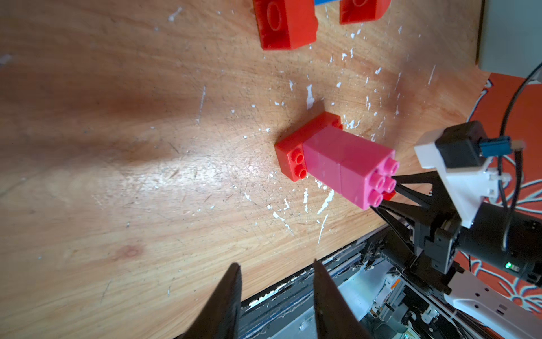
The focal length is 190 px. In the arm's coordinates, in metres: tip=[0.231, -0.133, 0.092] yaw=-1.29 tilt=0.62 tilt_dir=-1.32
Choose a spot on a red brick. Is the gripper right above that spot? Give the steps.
Red brick: at (295, 141)
Going straight down, the gripper lands at: (218, 195)
Error right in the image: about 0.065 m
Error up in the image: about 0.031 m
Image right, in the arm's axes = (cos(yaw), sin(yaw)) = (cos(-1.29), sin(-1.29)) = (0.277, -0.961)
Image up, in the arm's axes = (-sin(yaw), cos(yaw)) = (0.961, 0.277)
Move = error right * image right + error up * image up = 0.065 * (0.277, -0.961) + 0.031 * (0.961, 0.277) = (0.048, -0.054) m
New position = tip + move = (0.231, -0.133) + (0.048, -0.054) = (0.279, -0.187) m
Length of the move = sqrt(0.048^2 + (-0.054)^2) = 0.072 m
Lined up (within 0.02 m)? 0.072 >= 0.02, so no
